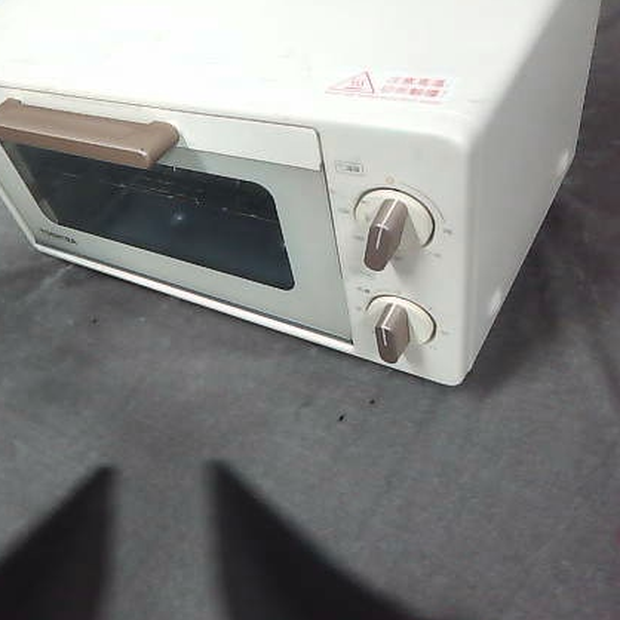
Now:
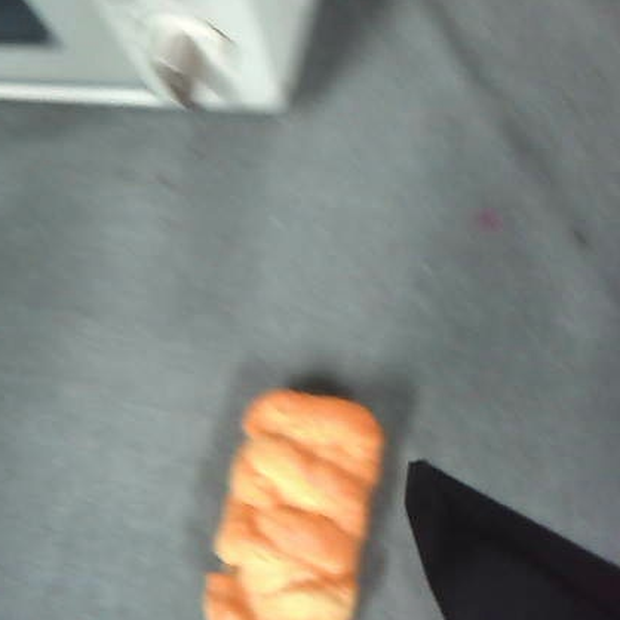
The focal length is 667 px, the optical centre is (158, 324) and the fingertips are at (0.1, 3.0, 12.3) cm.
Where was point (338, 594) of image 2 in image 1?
out of view
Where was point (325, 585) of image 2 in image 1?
out of view
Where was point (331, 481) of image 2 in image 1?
out of view
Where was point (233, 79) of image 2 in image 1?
[427, 357]
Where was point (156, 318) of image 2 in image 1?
[308, 527]
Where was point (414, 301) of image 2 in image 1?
[550, 588]
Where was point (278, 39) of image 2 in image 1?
[472, 338]
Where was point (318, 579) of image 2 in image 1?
out of view
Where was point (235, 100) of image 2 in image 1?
[422, 372]
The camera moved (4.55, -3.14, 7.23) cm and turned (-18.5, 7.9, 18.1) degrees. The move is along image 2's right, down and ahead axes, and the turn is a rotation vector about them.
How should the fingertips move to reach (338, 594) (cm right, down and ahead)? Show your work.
Match in image 1: out of view, so can't triangulate
Depth by eye ~ 25.2 cm
Right of the camera = (x - centre x) * depth / focal length = (338 - 158) * 25.2 / 667 = 6.8 cm
Down from the camera = (y - centre y) * depth / focal length = (594 - 324) * 25.2 / 667 = 10.2 cm
From the fingertips = (right, down, depth) - fingertips = (6.8, 10.2, 25.2) - (0.1, 3.0, 12.3) = (6.7, 7.2, 12.9) cm
Would closing now pinch that exact spot? no
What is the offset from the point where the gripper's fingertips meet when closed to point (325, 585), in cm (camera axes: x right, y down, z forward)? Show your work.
Match in image 1: out of view, so can't triangulate
Depth by eye ~ 25.2 cm
Right of the camera = (x - centre x) * depth / focal length = (325 - 158) * 25.2 / 667 = 6.3 cm
Down from the camera = (y - centre y) * depth / focal length = (585 - 324) * 25.2 / 667 = 9.9 cm
From the fingertips = (right, down, depth) - fingertips = (6.3, 9.9, 25.2) - (0.1, 3.0, 12.3) = (6.2, 6.9, 12.9) cm
Would closing now pinch that exact spot? no
